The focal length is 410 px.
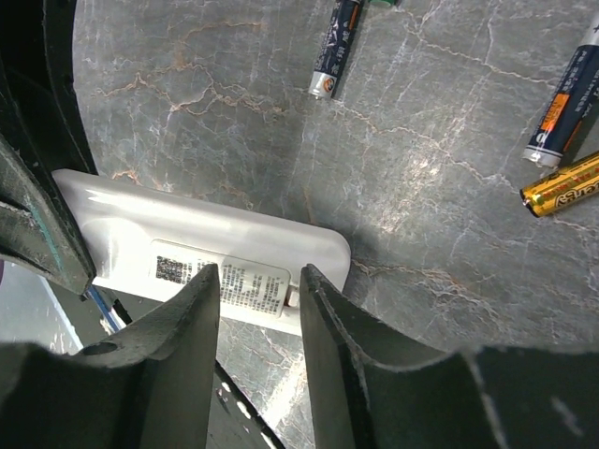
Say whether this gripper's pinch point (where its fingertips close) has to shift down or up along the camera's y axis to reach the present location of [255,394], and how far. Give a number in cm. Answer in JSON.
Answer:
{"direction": "down", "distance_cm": 7.4}

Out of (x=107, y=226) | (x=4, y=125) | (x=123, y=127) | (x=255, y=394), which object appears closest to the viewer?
(x=4, y=125)

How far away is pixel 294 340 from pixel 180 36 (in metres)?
0.18

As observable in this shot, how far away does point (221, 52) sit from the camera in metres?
0.21

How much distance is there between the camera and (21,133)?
13.4 cm

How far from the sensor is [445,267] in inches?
5.95

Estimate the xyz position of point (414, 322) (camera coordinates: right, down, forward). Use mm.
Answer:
(44, 38, 160)

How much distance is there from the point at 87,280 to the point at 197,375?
8.7 cm

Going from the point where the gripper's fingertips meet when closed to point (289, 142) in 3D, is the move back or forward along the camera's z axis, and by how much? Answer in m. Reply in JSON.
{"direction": "forward", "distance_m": 0.041}

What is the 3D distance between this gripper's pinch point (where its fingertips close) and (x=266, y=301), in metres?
0.01

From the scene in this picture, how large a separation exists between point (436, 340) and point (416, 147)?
0.07 metres

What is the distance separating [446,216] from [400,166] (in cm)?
2.6

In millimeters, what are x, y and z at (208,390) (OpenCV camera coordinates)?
(-26, 46, 111)

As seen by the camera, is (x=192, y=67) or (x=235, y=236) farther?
(x=192, y=67)

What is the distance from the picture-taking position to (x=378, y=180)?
16.5 centimetres

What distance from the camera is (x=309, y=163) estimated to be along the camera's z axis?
0.18 m

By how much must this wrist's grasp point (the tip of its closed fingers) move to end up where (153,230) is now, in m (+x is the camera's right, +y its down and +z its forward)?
(-0.042, -0.015, 0.004)

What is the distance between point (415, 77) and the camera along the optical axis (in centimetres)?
15.3

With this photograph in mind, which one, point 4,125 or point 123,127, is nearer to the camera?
point 4,125

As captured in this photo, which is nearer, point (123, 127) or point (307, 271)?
point (307, 271)

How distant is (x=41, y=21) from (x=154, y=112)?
0.11m

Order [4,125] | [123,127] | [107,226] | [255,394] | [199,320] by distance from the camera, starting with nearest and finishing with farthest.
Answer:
[199,320]
[4,125]
[107,226]
[255,394]
[123,127]

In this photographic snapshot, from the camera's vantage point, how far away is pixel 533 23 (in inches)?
5.15

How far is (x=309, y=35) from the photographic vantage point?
180 millimetres

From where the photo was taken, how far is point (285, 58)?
0.619 feet

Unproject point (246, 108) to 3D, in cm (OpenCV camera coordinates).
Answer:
(-2.7, -5.9, 20.5)

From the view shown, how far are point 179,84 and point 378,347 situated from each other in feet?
0.70
